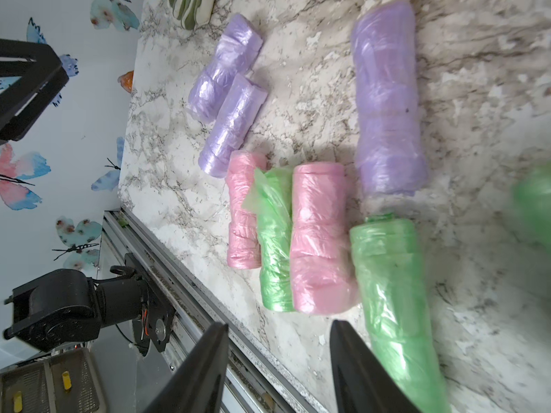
The camera's distance to the surface at (320, 231) comes out to 162 millimeters.
The range from the camera to the green roll near (395, 286) is 130 millimeters.
The vector from the green roll near (395, 286) to the surface at (248, 321) has a length of 169 millimeters.
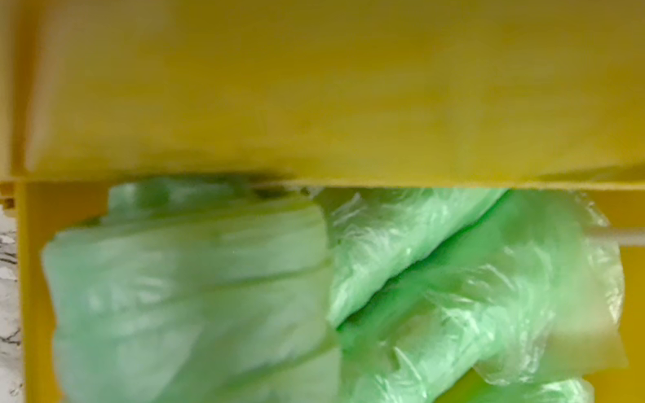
The camera's distance to the surface at (374, 380) comes out to 140 millimeters.
The range from the camera to the surface at (433, 328) is 148 millimeters.
The vector from the surface at (386, 221) to the surface at (471, 208) has a length of 29 millimeters.
